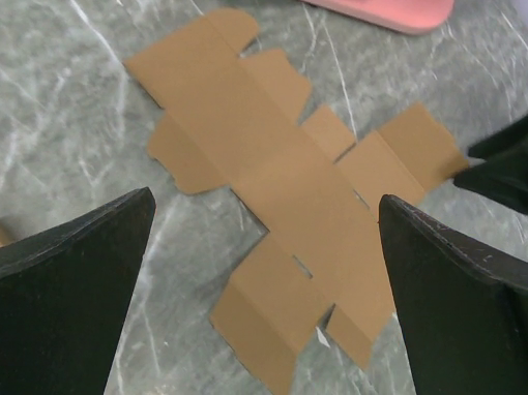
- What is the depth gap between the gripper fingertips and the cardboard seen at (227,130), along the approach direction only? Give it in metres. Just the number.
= 0.206
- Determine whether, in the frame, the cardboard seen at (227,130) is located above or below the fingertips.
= above
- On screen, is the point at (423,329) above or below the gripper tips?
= below
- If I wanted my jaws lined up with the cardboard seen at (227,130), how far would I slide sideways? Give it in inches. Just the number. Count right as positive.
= -2.1
